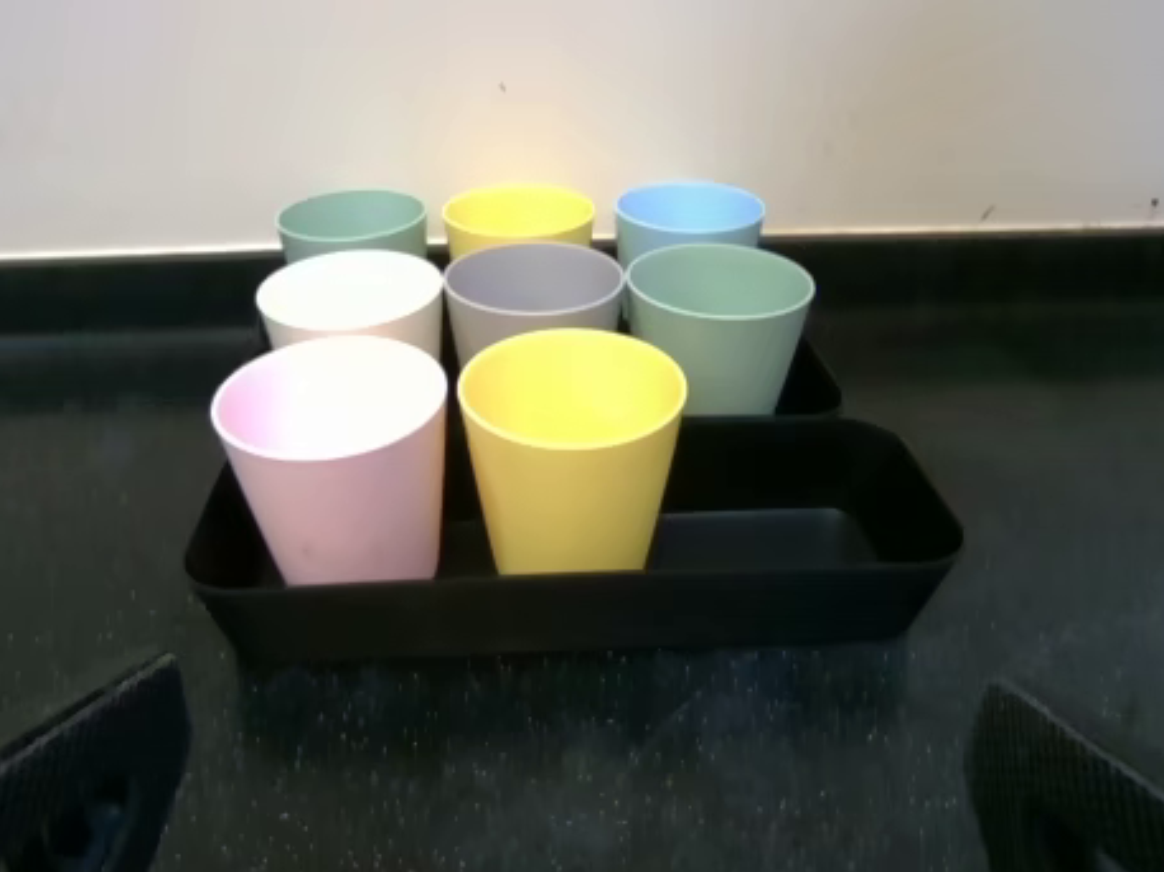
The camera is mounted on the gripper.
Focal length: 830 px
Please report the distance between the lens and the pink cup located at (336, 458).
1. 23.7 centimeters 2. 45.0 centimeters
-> 1
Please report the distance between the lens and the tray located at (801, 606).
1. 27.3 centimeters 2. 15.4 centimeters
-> 1
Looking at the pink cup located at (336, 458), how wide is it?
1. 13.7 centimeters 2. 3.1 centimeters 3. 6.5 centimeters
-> 3
